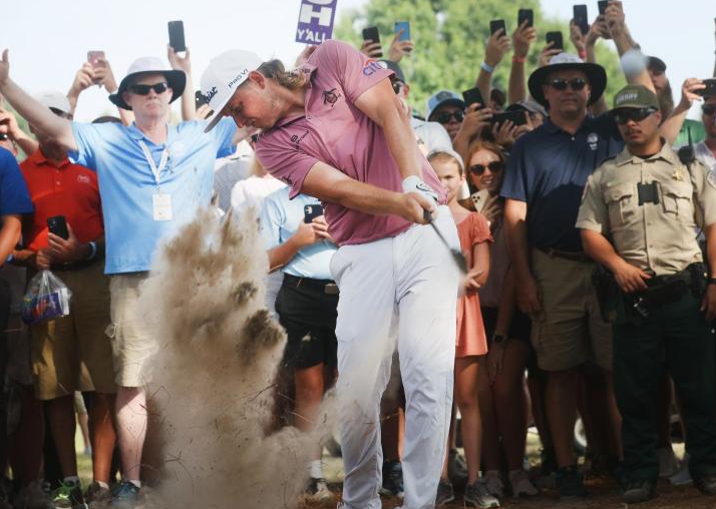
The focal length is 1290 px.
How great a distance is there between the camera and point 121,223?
315 inches

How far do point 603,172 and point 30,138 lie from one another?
159 inches

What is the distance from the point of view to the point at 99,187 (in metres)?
8.11

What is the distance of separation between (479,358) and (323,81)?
3.11m

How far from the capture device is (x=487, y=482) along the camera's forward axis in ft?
27.6

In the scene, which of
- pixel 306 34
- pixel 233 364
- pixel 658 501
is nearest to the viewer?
pixel 233 364

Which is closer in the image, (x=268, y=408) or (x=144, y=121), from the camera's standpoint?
(x=268, y=408)

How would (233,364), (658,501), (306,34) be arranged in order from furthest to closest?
(306,34), (658,501), (233,364)

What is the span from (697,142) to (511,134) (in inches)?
55.3

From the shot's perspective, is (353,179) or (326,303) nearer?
(353,179)

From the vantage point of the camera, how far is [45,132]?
788cm

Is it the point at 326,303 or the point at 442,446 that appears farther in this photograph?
the point at 326,303

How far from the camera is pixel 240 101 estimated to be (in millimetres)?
5778

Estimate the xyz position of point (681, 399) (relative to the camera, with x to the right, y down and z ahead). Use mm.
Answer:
(1996, 895, 8063)

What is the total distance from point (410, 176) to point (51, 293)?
10.8 feet

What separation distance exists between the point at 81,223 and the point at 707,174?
13.2 feet

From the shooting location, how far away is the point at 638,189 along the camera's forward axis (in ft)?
26.1

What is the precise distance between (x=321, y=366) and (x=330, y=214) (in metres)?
2.71

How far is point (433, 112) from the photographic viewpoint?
34.2 feet

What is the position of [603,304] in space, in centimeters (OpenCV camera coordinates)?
(153, 31, 815)

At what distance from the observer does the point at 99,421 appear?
8.46 m

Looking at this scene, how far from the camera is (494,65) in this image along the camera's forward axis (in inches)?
435

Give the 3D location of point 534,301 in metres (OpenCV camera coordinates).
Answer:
(1.16, 0.30, 8.49)
